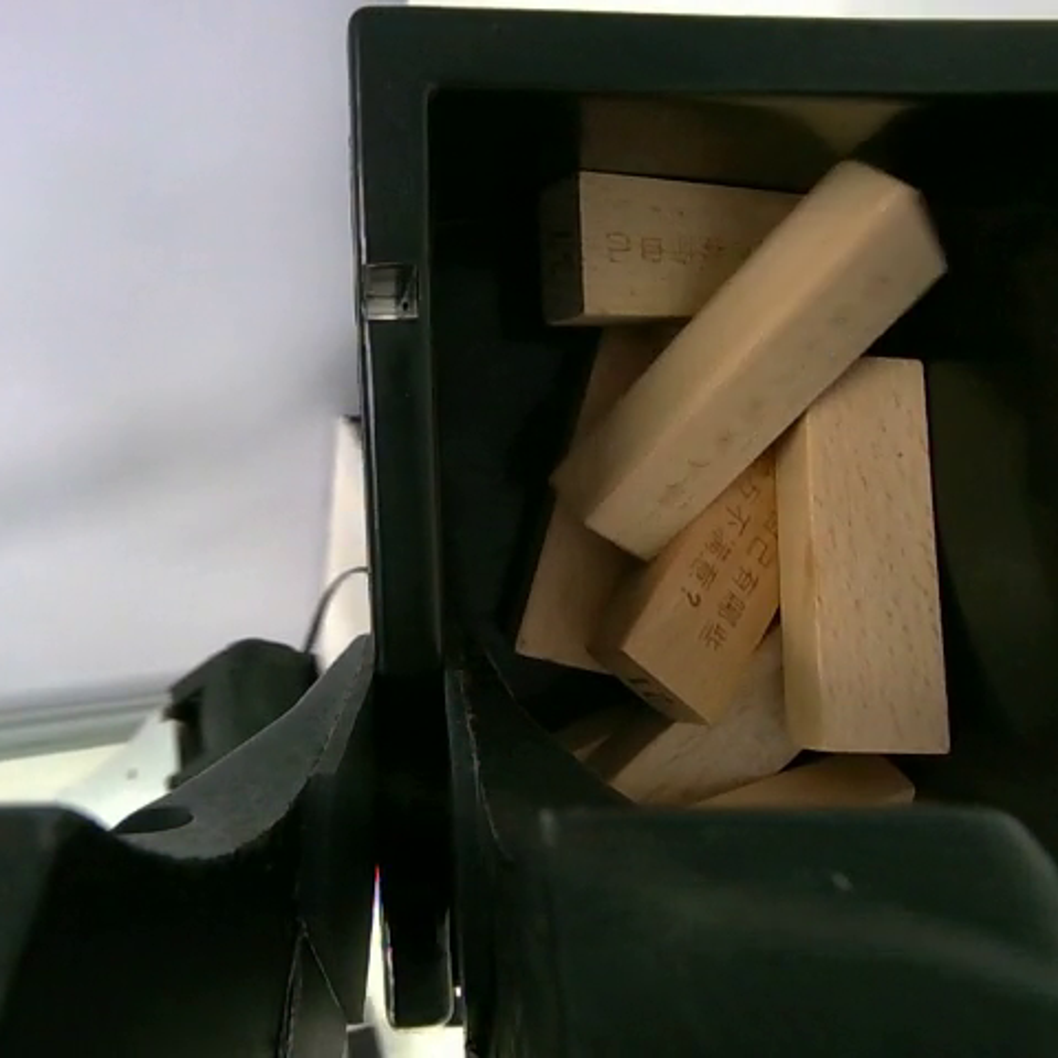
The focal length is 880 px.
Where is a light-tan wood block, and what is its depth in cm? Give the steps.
Pixel: (865, 644)
Edge pixels: (783, 563), (935, 553)
Apparent span = √((935 − 783)² + (563 − 553)²) = 152 px
Physical span ≈ 3.0 cm
Depth = focal length × physical span / apparent span = 880 × 3.0 / 152 = 17.4 cm
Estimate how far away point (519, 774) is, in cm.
8.4
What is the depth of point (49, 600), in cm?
75.8
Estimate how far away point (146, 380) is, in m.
0.659
